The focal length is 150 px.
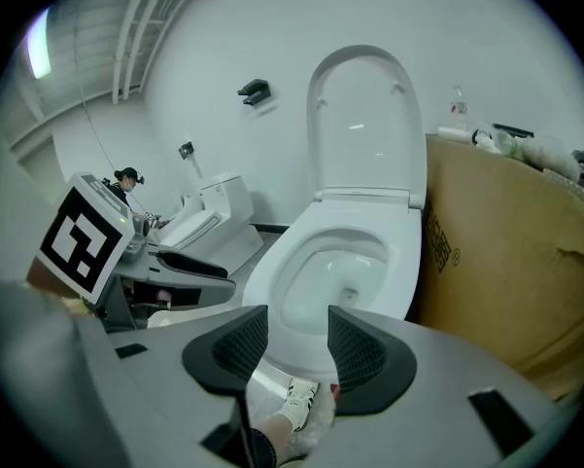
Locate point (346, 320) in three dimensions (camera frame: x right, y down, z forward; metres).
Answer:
(0.034, 0.054, 0.080)

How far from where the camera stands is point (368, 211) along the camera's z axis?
0.402 m

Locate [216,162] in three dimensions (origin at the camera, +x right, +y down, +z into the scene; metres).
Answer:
(-0.710, -0.659, 1.211)

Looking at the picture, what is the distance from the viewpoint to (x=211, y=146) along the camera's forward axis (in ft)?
3.673

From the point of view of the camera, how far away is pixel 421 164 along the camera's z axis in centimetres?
29.2

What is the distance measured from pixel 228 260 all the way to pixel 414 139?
114.9 cm

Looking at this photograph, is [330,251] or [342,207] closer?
[342,207]

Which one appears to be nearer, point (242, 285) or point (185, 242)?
point (185, 242)

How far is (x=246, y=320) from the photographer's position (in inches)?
3.22

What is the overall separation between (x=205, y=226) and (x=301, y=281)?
67.1cm

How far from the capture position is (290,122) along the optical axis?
2.322ft

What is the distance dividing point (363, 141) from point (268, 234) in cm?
111.3

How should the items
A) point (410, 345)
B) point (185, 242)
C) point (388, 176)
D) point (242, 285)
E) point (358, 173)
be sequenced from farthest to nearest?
point (242, 285), point (185, 242), point (358, 173), point (388, 176), point (410, 345)

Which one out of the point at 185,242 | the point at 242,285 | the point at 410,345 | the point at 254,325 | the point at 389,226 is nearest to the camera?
the point at 410,345

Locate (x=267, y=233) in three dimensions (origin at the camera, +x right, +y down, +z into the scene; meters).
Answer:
(-0.230, -0.009, 1.376)

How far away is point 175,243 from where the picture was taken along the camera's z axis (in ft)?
2.236

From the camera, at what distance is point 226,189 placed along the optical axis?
874 mm

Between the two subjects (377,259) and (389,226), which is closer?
(389,226)

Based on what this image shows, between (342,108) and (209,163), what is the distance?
1.352 metres

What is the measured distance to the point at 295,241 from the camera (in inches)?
15.45

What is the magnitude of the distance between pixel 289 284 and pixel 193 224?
2.504 feet

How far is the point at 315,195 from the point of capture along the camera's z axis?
0.548 meters

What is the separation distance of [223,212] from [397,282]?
1015 millimetres
